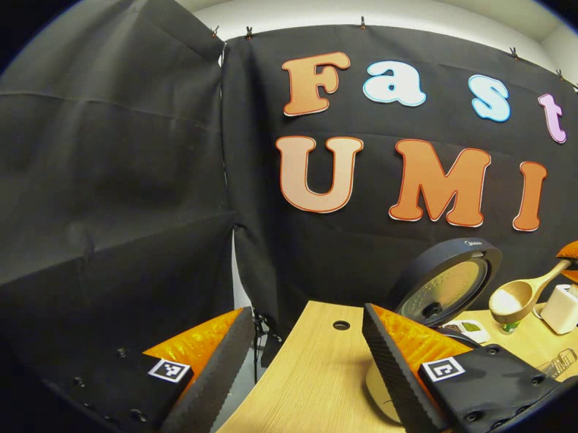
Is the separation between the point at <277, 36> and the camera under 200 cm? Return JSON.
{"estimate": true}
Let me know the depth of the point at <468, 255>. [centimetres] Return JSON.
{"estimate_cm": 26.9}
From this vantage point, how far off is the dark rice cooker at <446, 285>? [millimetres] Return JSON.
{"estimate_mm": 330}
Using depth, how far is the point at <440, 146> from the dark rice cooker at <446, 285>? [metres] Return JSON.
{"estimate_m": 0.578}
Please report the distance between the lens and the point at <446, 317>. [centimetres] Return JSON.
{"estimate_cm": 36.2}
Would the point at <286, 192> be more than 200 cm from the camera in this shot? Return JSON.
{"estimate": false}
